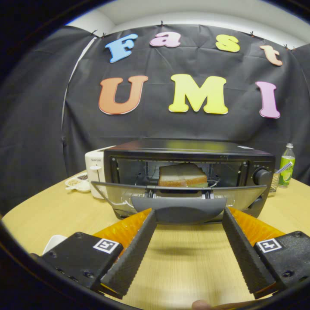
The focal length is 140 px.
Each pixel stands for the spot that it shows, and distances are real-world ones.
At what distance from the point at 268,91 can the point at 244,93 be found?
0.20 metres

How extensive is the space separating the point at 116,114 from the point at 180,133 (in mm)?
397

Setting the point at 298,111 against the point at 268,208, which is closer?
the point at 268,208

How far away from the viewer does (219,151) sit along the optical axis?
22.8 cm

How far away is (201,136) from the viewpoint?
0.72 meters

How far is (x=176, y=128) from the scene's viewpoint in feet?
2.44

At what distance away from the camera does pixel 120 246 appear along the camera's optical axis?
72 millimetres

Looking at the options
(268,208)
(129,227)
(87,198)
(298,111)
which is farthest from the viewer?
(298,111)

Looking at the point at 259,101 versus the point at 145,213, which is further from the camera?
the point at 259,101

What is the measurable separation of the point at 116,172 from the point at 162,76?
78.8 cm

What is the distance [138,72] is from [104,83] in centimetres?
24.4

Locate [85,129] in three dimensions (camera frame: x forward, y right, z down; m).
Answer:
(0.776, -0.448, -0.175)

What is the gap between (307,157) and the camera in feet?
1.66

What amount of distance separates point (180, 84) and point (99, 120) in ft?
1.77

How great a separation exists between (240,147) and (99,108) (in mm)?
799

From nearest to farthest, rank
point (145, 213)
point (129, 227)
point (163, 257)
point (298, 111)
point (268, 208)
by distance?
point (129, 227), point (145, 213), point (163, 257), point (268, 208), point (298, 111)

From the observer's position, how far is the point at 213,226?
0.825ft

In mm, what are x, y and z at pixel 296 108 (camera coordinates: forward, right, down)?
(512, 935, -401)

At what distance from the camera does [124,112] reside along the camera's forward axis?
76.1 cm

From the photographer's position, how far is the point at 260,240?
5.8cm

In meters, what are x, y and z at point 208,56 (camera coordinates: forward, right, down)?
(0.681, 0.306, -0.817)

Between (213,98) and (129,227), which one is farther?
(213,98)

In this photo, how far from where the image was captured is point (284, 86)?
1.726 feet
